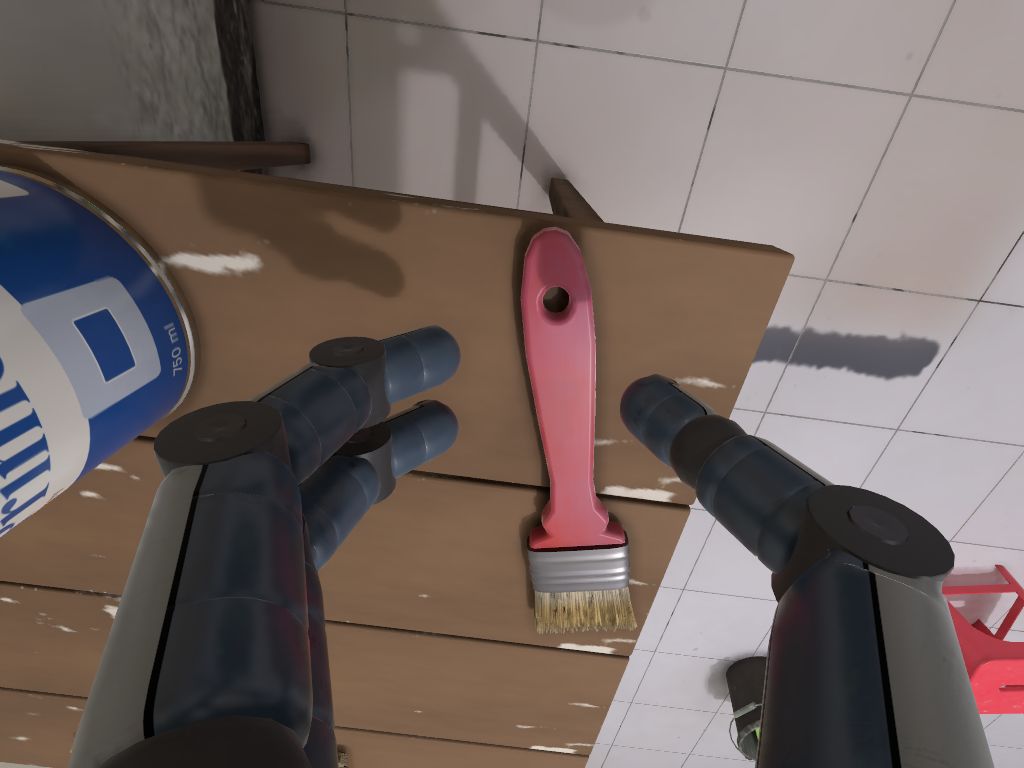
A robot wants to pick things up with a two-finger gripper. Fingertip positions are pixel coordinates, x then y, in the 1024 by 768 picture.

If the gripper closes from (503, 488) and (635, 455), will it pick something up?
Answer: Yes

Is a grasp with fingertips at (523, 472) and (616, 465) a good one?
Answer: Yes

